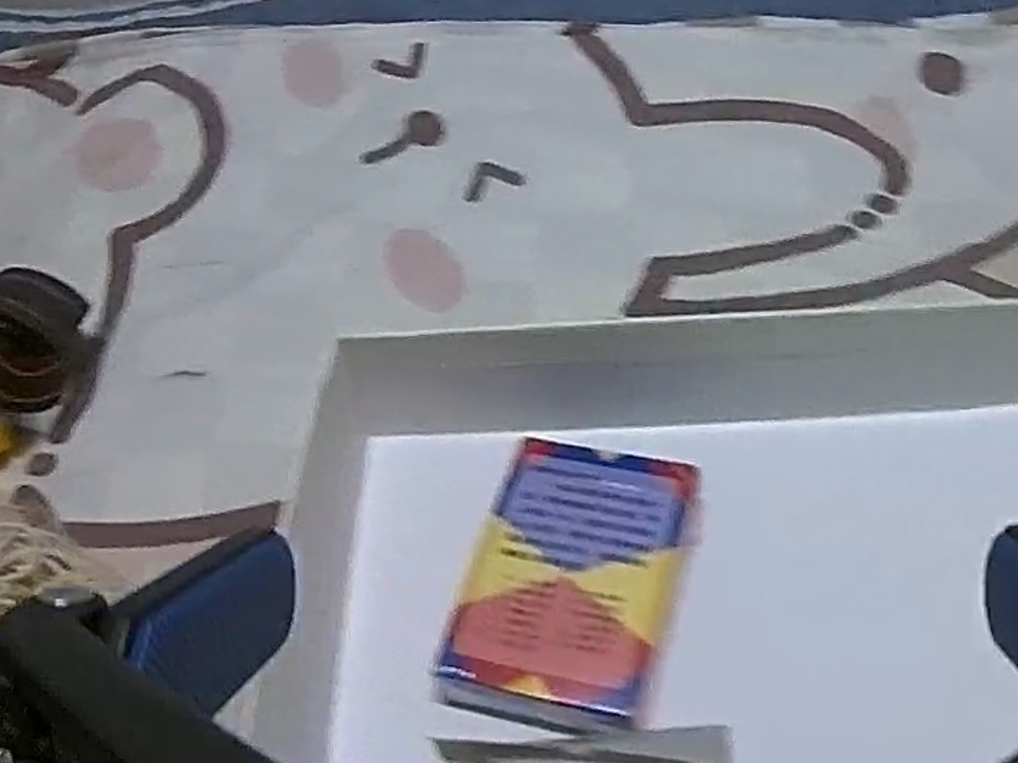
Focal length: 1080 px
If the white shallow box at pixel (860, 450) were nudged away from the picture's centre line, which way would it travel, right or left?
right
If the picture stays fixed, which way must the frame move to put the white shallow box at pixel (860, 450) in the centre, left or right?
right
